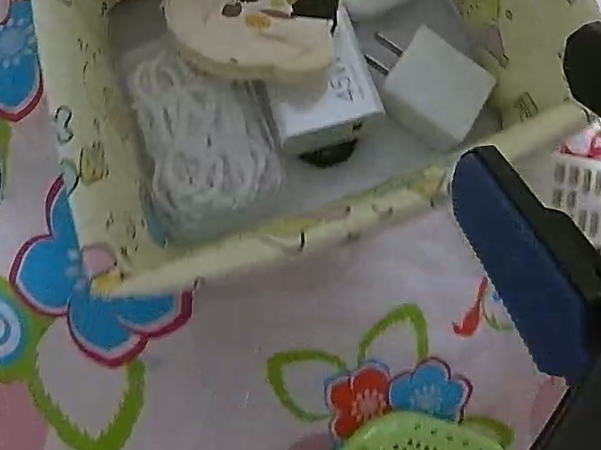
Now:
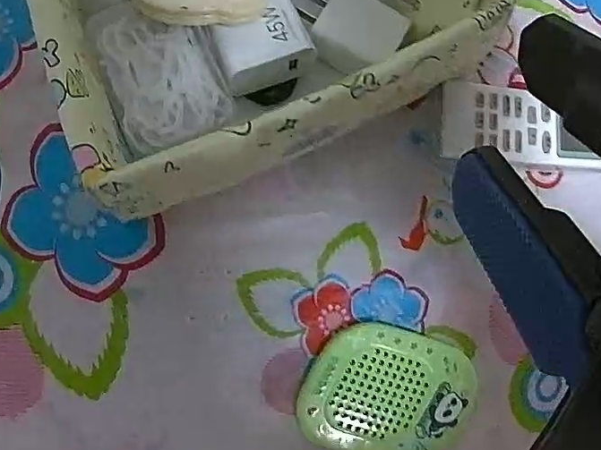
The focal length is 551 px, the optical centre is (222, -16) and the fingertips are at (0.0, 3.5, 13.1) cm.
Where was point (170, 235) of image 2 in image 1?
[198, 306]
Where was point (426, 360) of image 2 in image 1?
out of view
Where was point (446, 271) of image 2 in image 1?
[496, 358]
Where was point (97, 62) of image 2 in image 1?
[127, 109]
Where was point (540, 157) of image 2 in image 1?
out of view
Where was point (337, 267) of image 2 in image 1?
[379, 351]
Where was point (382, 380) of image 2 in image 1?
out of view
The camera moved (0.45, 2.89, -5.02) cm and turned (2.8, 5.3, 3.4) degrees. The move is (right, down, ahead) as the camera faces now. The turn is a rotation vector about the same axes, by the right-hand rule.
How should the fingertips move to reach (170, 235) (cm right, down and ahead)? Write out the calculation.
Same point in image 1: (198, 306)
Lens distortion: too large to triangulate
Estimated depth ≈ 26.2 cm
Right of the camera ≈ -2.7 cm
Down from the camera ≈ 12.9 cm
From the fingertips = (right, down, depth) − fingertips = (-2.7, 12.9, 26.2) − (0.0, 3.5, 13.1) = (-2.7, 9.4, 13.1) cm
Would closing now pinch that exact spot? no
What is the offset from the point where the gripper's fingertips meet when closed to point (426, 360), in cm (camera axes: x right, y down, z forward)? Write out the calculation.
Same point in image 1: out of view, so can't triangulate
Estimated depth ≈ 21.7 cm
Right of the camera ≈ 10.4 cm
Down from the camera ≈ 19.1 cm
From the fingertips = (right, down, depth) − fingertips = (10.4, 19.1, 21.7) − (0.0, 3.5, 13.1) = (10.4, 15.6, 8.6) cm
Would closing now pinch that exact spot? no
